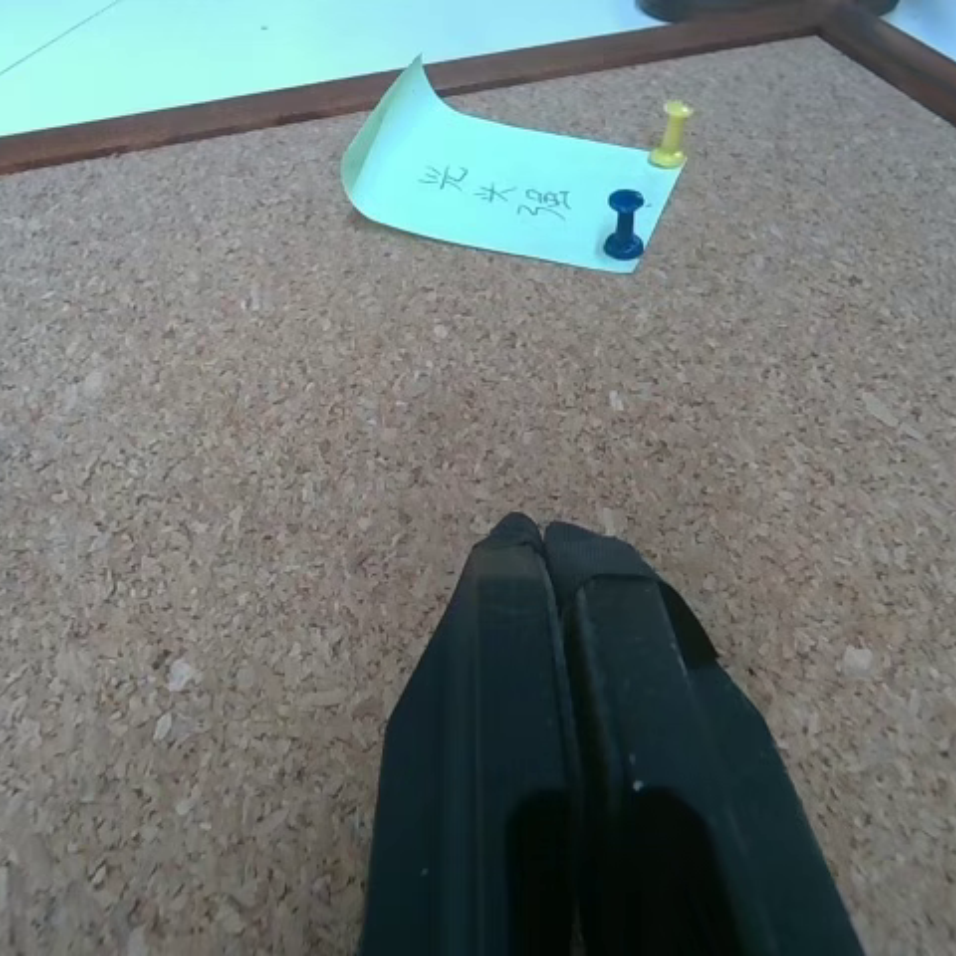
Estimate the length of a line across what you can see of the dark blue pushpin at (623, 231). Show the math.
Real size ≈ 1.4 cm
Opposite edges: (623, 190), (623, 259)
Size in pixels = 259 − 190 = 69 px
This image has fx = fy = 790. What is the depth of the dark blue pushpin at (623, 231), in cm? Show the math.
Distance from the camera = focal length × real size / size in pixels = 790 × 1.4 / 69 = 16.0 cm
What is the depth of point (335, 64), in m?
0.27
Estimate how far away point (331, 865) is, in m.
0.09
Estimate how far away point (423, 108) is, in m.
0.21
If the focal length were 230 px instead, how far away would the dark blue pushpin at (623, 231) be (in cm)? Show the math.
Distance from the camera = focal length × real size / size in pixels = 230 × 1.4 / 69 = 4.7 cm
